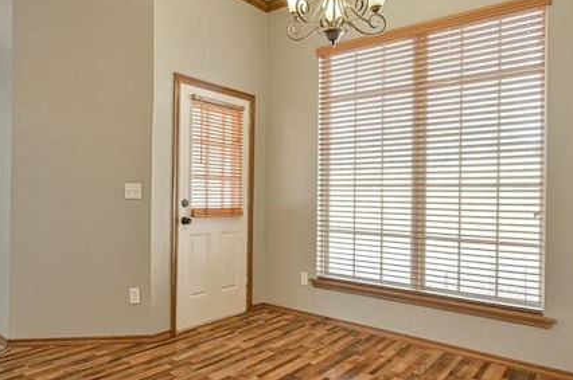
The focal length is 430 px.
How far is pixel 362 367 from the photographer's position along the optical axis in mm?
3029

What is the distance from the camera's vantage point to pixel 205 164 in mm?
3959

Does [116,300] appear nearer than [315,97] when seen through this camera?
Yes

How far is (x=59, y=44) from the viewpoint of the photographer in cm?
341

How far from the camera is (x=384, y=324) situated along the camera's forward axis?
3.70 metres

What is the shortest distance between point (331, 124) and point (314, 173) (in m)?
0.50

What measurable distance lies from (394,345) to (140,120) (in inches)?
108

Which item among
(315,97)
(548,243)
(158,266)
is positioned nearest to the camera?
(548,243)

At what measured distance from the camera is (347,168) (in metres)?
3.97

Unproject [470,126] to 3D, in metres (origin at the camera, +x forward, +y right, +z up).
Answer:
(3.27, 1.38, 0.47)

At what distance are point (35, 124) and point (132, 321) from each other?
1.72 meters

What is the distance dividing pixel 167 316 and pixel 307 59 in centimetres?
269

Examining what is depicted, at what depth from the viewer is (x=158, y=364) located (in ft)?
9.89

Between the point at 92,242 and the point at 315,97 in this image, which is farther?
the point at 315,97

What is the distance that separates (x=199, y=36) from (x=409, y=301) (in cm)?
293

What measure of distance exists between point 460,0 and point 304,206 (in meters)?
2.18

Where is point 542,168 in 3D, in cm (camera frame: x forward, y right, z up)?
(297, 176, 15)

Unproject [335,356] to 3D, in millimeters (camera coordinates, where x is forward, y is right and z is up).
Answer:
(3224, 367, -1246)

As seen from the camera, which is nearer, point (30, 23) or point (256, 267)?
point (30, 23)

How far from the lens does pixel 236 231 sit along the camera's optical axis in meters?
4.28

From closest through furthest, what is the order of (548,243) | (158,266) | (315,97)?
(548,243)
(158,266)
(315,97)

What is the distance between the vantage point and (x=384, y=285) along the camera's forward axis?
12.2 ft

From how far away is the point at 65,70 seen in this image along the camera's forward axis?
341cm
